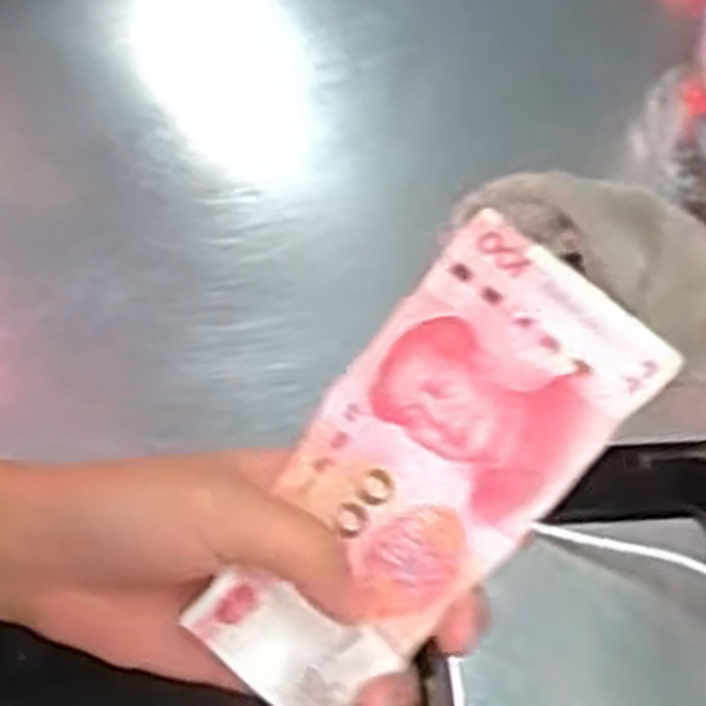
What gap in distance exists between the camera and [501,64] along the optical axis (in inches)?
32.06

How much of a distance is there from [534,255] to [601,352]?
3.4cm

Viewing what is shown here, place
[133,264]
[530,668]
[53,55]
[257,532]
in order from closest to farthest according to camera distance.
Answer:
[257,532], [530,668], [133,264], [53,55]

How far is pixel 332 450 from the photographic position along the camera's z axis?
379 mm

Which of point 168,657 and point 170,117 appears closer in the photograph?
point 168,657

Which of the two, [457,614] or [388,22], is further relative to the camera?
[388,22]

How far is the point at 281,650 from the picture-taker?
1.259 ft

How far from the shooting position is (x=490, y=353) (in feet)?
1.27

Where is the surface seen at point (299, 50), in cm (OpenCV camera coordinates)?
(-3.3, -18.5, 79.5)

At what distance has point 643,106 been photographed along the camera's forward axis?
807mm

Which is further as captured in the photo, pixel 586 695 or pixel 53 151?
pixel 53 151

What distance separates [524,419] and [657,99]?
0.48 metres

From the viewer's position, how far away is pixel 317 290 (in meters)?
0.72

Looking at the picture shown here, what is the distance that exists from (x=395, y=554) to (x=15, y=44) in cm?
51.2

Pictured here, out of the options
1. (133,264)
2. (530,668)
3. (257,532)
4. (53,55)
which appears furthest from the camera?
(53,55)

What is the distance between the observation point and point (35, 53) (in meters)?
0.78

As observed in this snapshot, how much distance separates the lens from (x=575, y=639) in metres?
0.66

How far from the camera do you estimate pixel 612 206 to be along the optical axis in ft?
2.37

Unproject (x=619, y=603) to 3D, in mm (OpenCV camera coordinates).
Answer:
(137, 130, 679)

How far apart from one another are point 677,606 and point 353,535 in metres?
0.34

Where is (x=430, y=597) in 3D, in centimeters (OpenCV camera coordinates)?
(2.2, 7.0, 36.9)

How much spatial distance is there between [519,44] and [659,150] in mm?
110

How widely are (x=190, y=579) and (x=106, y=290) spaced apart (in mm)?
359
